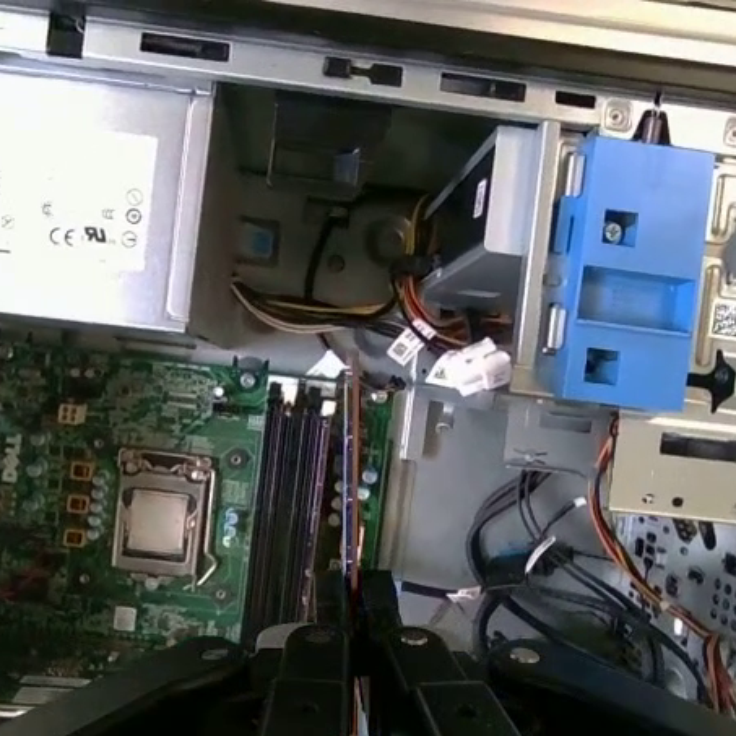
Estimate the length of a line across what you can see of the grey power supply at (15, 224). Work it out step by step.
Real span ≈ 7.8 cm
Opposite edges: (5, 315), (33, 67)
Span in the image = √((33 - 5)² + (315 - 67)²) = 250 px
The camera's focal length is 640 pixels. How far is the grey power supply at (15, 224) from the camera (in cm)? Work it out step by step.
Depth = focal length · real span / span in the image = 640 · 7.8 / 250 = 20.0 cm
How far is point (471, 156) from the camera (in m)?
0.23
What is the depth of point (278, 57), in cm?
19.4
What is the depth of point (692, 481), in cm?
20.9
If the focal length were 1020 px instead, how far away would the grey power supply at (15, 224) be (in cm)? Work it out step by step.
Depth = focal length · real span / span in the image = 1020 · 7.8 / 250 = 31.8 cm
